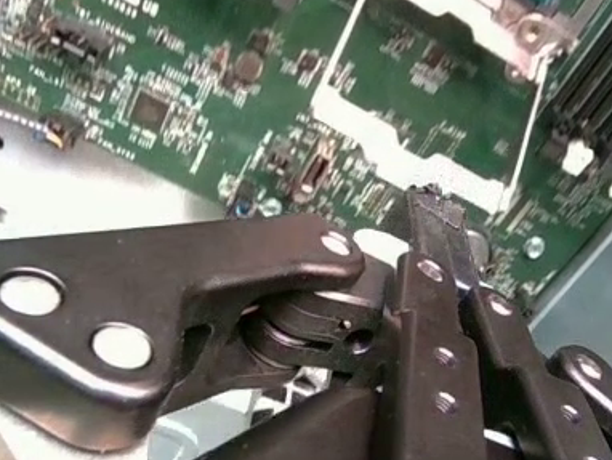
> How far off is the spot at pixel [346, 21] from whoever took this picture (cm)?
about 20.5 centimetres
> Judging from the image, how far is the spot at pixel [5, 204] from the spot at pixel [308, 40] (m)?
about 0.142 metres
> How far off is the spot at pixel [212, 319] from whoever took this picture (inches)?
about 3.7 inches
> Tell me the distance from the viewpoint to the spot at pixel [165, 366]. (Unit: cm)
about 7.3 centimetres
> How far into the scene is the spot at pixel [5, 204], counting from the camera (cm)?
about 26.6 centimetres
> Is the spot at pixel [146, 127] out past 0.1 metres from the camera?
yes
